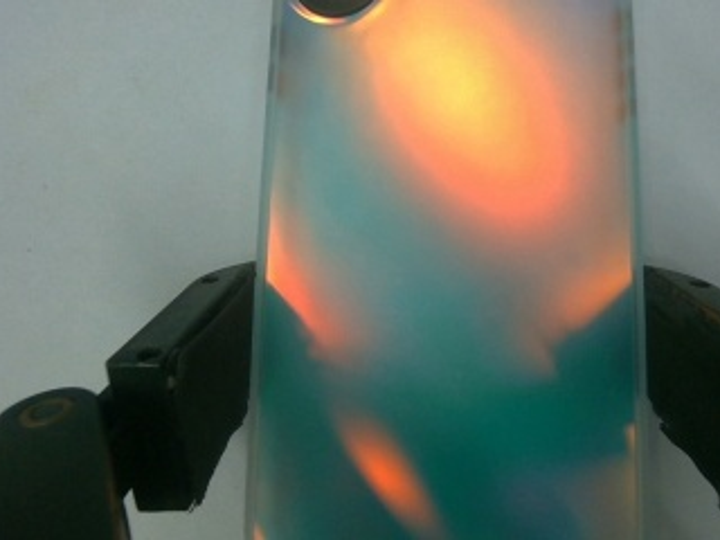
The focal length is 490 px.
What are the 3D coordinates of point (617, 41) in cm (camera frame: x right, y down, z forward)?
(5.4, -4.8, 9.9)

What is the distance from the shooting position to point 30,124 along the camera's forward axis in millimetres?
113

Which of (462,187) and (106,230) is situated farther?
(106,230)

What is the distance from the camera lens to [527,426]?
0.081 metres

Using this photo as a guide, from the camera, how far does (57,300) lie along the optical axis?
0.355 ft

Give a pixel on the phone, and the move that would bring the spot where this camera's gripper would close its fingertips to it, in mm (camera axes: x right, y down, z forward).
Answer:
[448,226], offset (-1, -14, -24)

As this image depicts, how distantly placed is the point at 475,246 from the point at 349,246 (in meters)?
0.023

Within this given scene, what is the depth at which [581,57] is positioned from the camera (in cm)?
9.1

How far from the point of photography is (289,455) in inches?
3.40

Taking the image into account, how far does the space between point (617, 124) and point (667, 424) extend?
59 mm

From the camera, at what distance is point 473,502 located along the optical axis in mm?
80

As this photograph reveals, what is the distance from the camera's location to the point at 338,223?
0.090m

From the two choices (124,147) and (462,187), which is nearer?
(462,187)

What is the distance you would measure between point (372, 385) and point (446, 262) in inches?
1.00

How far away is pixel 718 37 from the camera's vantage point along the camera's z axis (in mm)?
104

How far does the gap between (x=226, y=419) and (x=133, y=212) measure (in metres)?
0.055

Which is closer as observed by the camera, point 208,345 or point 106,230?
point 208,345

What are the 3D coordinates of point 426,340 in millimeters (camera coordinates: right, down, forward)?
(12, 12, 85)
